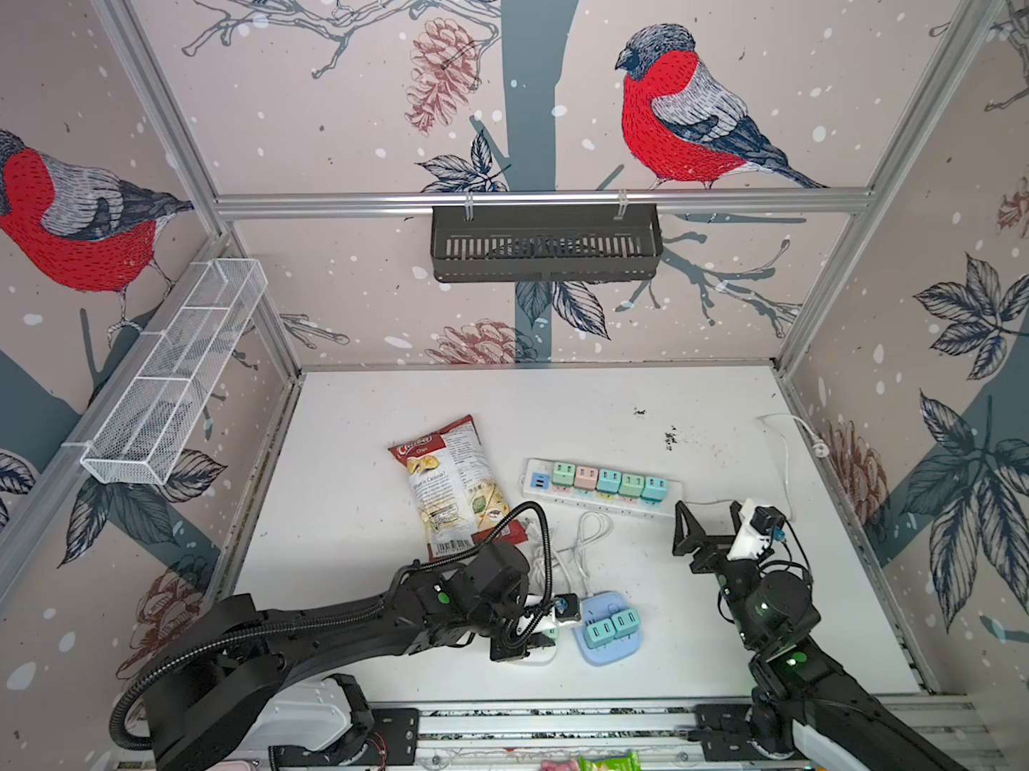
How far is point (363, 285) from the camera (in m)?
1.111
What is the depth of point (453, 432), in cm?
104.1
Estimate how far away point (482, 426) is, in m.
1.113
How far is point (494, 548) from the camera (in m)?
0.649
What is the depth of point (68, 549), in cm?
66.6
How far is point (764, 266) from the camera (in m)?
1.080
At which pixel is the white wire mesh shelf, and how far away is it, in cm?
(141, 439), 71.5 cm
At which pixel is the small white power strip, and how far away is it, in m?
(578, 410), 1.127 m
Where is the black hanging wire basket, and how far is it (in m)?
(471, 243), 0.956 m
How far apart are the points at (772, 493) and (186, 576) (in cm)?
108.9
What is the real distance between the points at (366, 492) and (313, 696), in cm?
47.4
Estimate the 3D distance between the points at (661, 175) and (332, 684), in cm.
96.7
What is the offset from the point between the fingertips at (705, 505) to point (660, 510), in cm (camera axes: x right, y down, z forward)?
-2.7, 3.8, 14.9
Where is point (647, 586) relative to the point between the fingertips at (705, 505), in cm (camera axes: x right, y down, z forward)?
-6.6, 15.7, 9.0
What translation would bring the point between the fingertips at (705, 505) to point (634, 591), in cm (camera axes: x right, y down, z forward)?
-9.0, 16.3, 8.3
